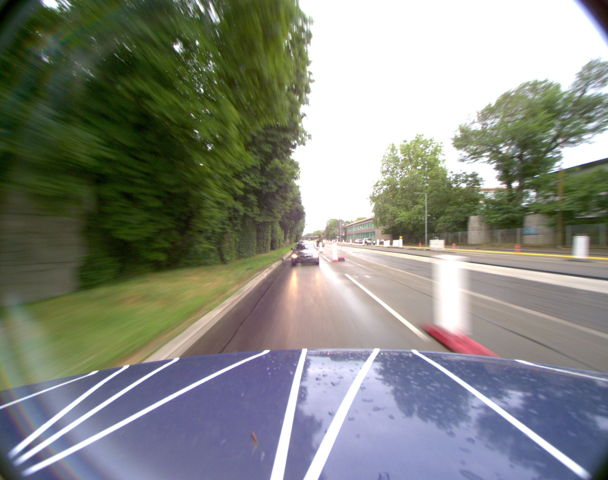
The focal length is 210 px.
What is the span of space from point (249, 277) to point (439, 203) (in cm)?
4717

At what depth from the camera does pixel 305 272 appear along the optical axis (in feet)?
38.1

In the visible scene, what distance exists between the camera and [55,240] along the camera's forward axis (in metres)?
6.75

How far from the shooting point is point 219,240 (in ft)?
42.0

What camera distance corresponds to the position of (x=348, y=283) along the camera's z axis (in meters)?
8.49

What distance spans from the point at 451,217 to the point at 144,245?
4412 centimetres

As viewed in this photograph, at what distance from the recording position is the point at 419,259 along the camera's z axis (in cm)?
1681

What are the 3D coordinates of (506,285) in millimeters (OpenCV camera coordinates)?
(6914, 1490, 7324)

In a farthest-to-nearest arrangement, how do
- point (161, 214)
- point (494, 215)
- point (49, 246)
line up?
point (494, 215), point (161, 214), point (49, 246)

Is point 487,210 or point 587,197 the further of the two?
point 487,210

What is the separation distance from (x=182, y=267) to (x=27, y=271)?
5.47 m

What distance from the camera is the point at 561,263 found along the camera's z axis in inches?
446

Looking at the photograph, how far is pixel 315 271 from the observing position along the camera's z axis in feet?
40.4

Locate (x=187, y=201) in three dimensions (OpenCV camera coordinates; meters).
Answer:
(-5.29, -1.85, 9.60)

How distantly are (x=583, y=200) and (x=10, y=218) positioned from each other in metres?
37.6

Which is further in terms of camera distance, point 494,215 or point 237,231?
point 494,215

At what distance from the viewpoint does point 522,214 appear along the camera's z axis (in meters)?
27.3

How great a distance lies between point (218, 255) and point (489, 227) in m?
39.8

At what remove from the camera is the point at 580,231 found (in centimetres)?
2206

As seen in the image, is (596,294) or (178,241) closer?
(596,294)

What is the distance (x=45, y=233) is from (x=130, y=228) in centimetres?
228

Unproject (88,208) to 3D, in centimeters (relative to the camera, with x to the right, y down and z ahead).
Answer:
(-713, -111, 702)

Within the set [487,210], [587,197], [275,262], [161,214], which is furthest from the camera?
[487,210]
